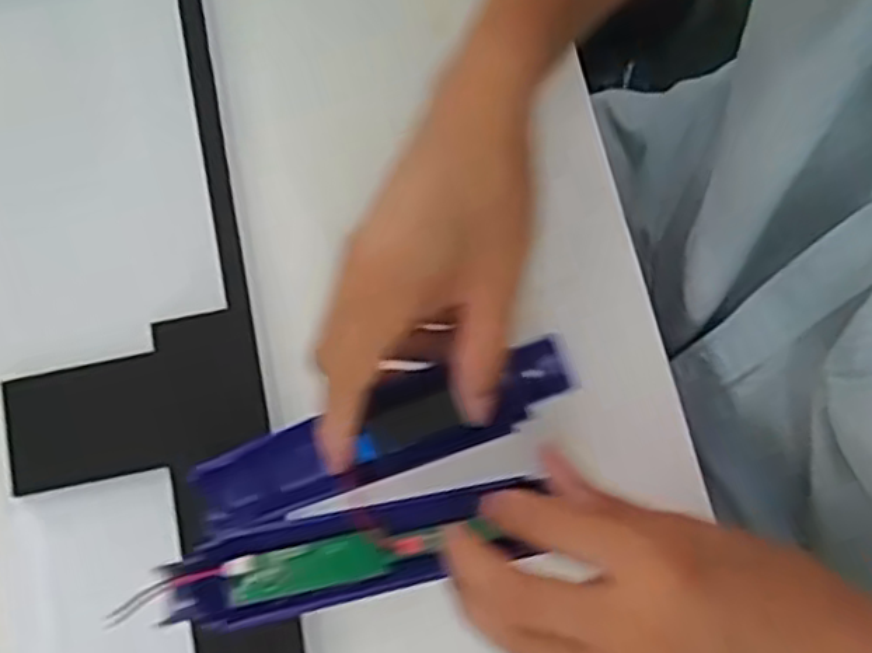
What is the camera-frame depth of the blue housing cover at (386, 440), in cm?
37.7
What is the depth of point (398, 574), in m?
0.359
